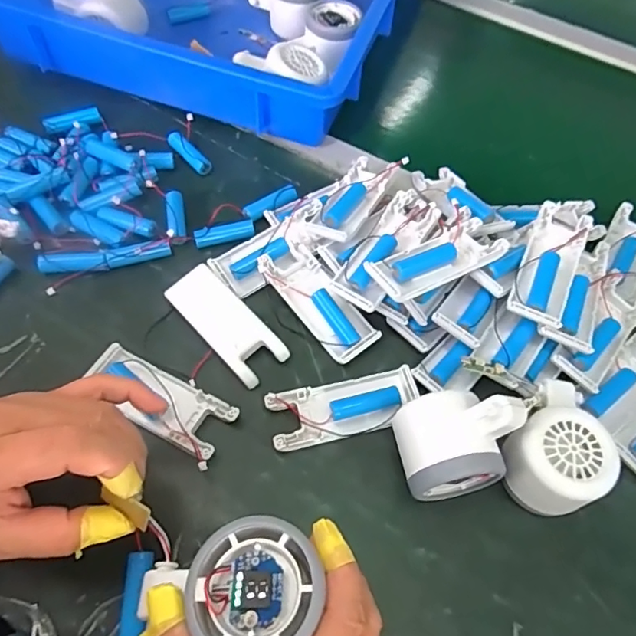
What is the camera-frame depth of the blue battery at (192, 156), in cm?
48.6
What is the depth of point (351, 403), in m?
0.359
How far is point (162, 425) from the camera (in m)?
0.353
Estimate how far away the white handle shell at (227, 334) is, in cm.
39.1
